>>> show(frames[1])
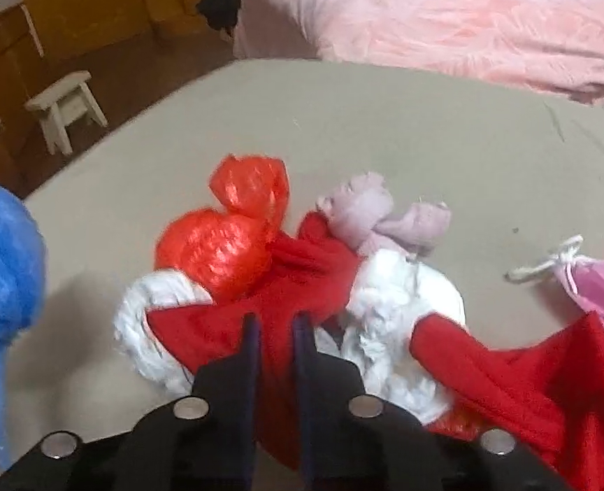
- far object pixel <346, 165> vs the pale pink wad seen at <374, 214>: pixel <346, 165>
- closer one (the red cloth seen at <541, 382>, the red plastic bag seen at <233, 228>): red cloth
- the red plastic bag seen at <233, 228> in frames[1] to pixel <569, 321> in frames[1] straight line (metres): 0.17
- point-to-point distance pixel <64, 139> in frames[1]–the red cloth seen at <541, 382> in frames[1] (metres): 1.82
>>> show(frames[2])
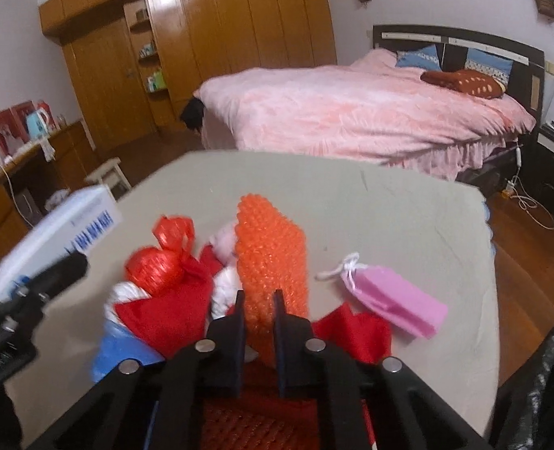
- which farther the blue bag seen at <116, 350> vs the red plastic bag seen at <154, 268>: red plastic bag
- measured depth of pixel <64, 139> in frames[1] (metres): 1.54
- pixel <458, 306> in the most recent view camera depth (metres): 0.16
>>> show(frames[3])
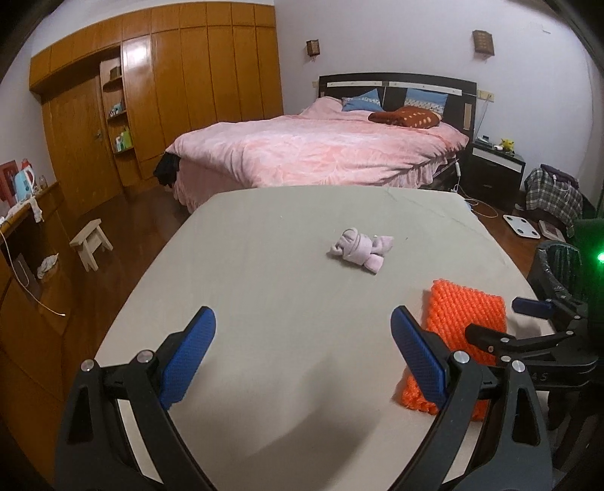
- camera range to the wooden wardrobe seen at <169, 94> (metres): 2.02
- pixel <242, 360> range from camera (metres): 0.19
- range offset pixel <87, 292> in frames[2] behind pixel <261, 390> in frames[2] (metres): 0.11
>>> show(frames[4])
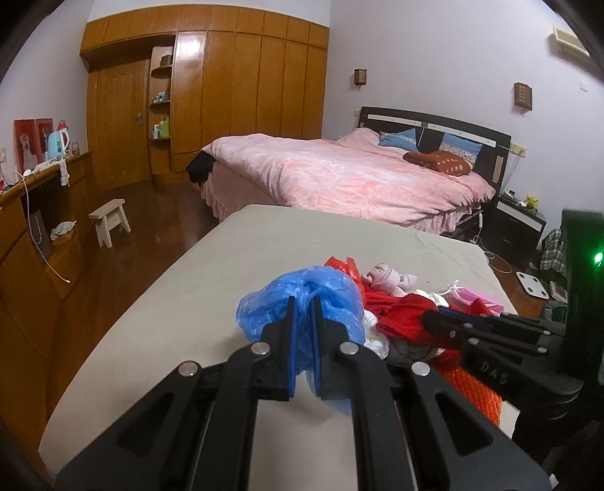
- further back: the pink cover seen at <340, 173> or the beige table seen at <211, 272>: pink cover
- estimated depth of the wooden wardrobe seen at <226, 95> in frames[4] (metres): 2.39
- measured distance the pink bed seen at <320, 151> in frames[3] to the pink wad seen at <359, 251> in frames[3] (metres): 0.54
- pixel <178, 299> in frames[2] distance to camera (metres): 0.15
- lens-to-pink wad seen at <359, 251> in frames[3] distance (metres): 0.26
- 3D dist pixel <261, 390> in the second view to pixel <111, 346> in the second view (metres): 0.10
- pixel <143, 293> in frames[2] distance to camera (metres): 0.16
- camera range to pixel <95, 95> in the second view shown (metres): 2.39
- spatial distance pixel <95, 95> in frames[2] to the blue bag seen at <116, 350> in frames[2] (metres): 3.76
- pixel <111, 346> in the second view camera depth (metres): 0.12
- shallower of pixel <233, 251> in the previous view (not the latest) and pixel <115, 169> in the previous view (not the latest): pixel <233, 251> in the previous view (not the latest)
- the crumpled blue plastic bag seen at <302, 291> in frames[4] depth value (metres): 0.13
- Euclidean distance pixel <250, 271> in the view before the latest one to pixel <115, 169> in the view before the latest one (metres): 3.40
